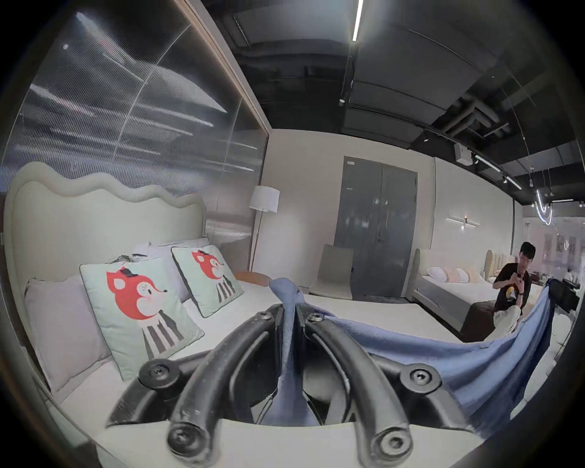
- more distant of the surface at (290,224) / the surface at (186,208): The surface at (290,224)
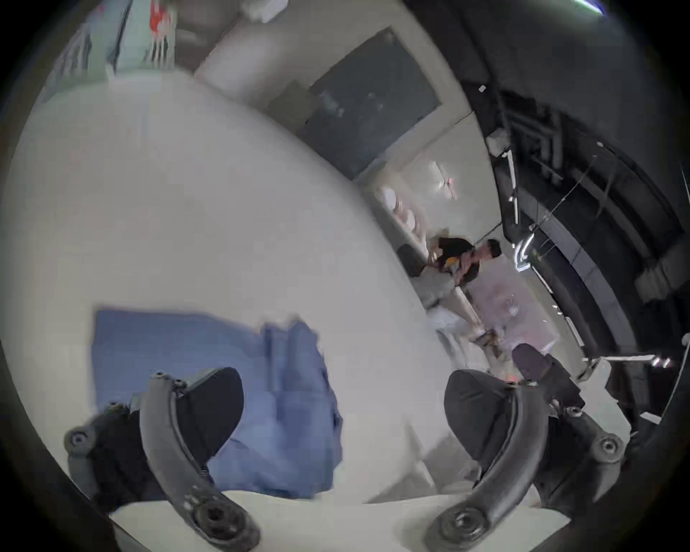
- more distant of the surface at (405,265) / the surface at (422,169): The surface at (422,169)
